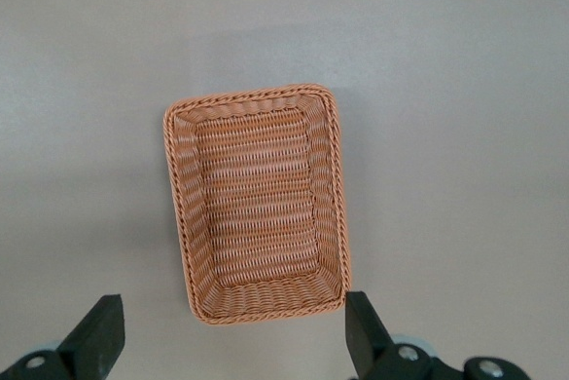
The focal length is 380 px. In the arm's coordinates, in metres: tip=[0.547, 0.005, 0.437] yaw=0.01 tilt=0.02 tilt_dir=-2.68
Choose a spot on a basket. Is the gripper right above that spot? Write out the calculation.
Basket: pixel (254, 161)
Going straight down, the gripper lands at: (255, 166)
Gap right in the image ~ -0.001 m
Gap up in the image ~ 0.009 m
Image right, in the arm's axes = (cos(yaw), sin(yaw)) = (cos(0.01), sin(0.01)) = (1.000, 0.010)
Image up, in the arm's axes = (-sin(yaw), cos(yaw)) = (-0.010, 1.000)
Move = gap right * image right + gap up * image up = -0.001 * (1.000, 0.010) + 0.009 * (-0.010, 1.000) = (-0.001, 0.009) m
New position = tip + move = (0.547, 0.005) + (-0.001, 0.009) = (0.546, 0.014) m
Length of the move = sqrt((-0.001)**2 + 0.009**2) = 0.009 m
Lined up (within 0.02 m)? 0.009 < 0.02, so yes
